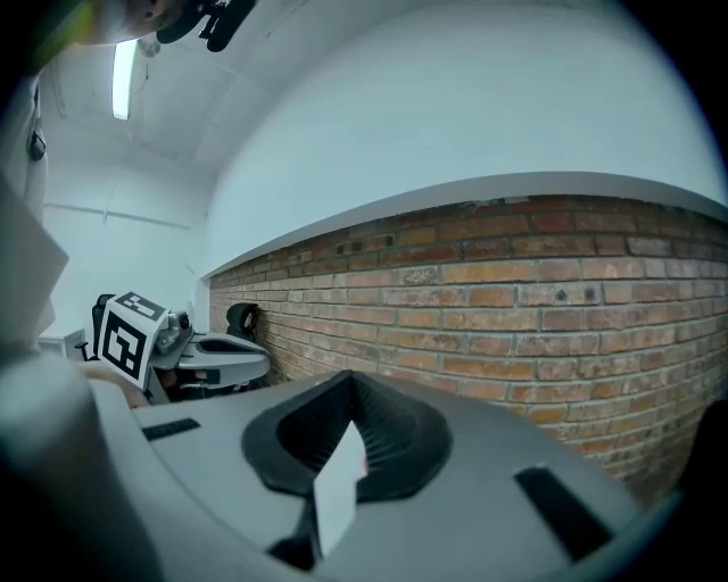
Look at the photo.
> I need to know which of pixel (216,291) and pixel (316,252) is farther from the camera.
That would be pixel (216,291).
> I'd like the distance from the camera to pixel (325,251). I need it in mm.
640 mm or so.
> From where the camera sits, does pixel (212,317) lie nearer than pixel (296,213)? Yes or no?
No.
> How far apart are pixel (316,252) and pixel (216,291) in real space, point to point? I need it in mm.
~1624 mm
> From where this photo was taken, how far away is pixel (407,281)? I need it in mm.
Roughly 466 mm from the viewpoint.
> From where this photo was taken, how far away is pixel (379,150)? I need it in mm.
360 mm from the camera.
